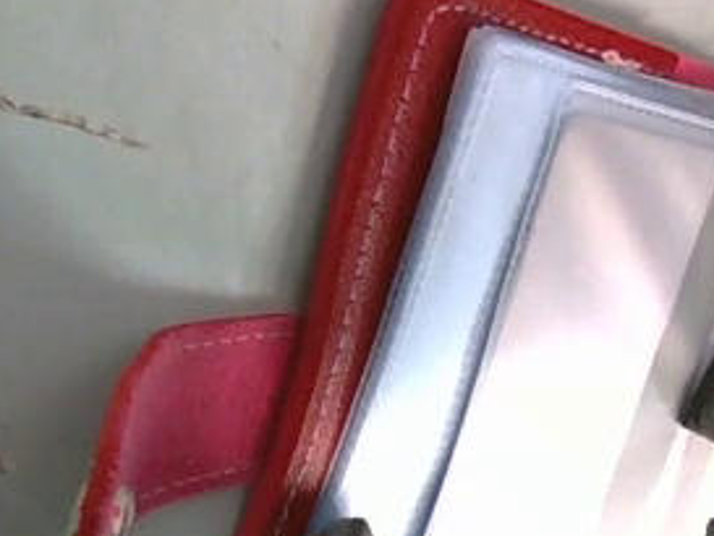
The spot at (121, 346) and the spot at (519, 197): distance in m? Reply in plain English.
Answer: The vector from the spot at (121, 346) to the spot at (519, 197) has a length of 0.05 meters.
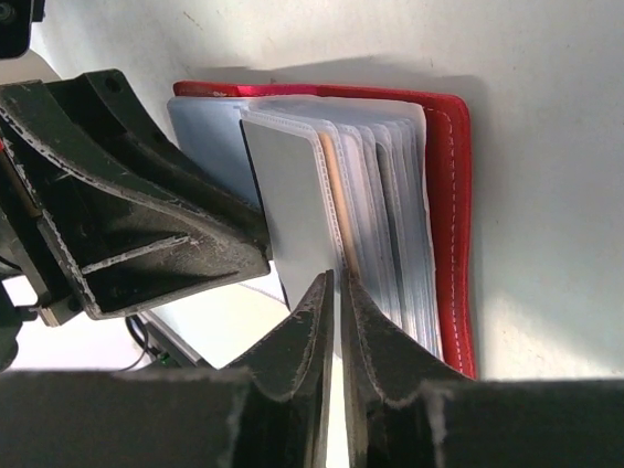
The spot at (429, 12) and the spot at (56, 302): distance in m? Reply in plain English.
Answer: The vector from the spot at (429, 12) to the spot at (56, 302) has a length of 0.18 meters.
